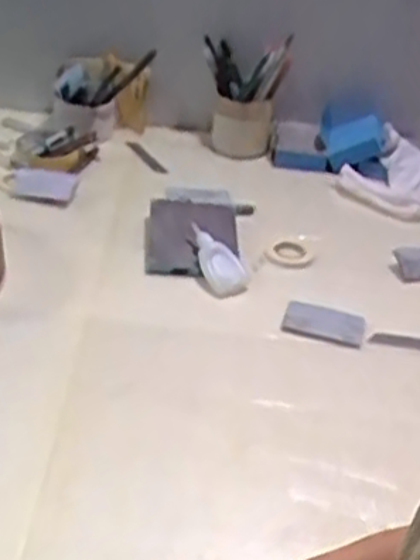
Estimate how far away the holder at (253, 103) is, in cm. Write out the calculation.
Endpoints: (226, 41), (226, 156)
Real span ~ 14.4 cm
Span in the image = 156 - 41 = 115 px
Focal length ~ 840 px
Depth = focal length * real span / span in the image = 840 * 14.4 / 115 = 105.2 cm
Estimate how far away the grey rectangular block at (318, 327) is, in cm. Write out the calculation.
Endpoints: (284, 314), (365, 334)
Real span ~ 8.2 cm
Span in the image = sqrt((365 - 284)**2 + (334 - 314)**2) = 83 px
Depth = focal length * real span / span in the image = 840 * 8.2 / 83 = 83.0 cm
